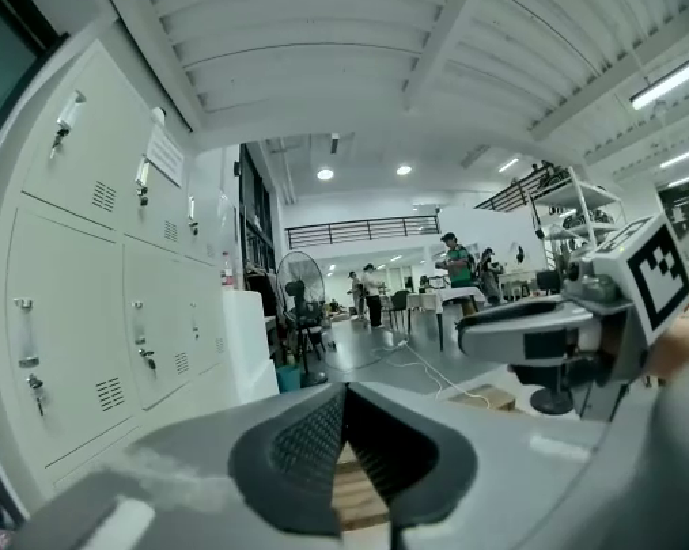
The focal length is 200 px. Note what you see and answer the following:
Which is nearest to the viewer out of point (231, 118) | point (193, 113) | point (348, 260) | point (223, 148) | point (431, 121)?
point (193, 113)

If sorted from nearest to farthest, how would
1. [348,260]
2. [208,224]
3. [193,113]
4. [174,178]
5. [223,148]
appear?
1. [174,178]
2. [208,224]
3. [193,113]
4. [223,148]
5. [348,260]

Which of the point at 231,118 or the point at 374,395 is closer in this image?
the point at 374,395

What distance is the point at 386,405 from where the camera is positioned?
7.8cm

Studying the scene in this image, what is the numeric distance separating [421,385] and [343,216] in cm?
541.3

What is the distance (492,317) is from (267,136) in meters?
2.032

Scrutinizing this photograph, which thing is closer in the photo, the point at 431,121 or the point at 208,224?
the point at 208,224

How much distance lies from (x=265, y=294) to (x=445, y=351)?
2.361 m

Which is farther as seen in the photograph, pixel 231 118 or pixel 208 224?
pixel 231 118

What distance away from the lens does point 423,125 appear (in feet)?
5.527

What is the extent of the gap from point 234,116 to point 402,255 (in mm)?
5398

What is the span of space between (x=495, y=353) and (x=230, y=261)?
124.2cm

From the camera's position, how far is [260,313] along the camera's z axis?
1.345 metres

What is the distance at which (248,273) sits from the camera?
8.141ft

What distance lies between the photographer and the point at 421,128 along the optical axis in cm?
170.4

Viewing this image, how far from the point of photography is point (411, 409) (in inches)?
2.81

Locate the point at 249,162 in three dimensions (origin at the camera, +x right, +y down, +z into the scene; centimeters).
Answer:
(-222.6, -267.5, 425.8)

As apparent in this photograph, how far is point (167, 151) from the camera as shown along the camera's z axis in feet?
1.781

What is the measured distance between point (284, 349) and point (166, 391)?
2381 mm

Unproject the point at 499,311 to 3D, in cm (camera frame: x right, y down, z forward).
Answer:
(15.8, 3.7, 18.0)

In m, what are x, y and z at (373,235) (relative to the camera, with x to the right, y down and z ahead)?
(0.862, -1.190, 6.117)

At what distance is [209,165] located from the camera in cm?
169.9

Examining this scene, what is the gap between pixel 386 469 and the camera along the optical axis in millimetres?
67
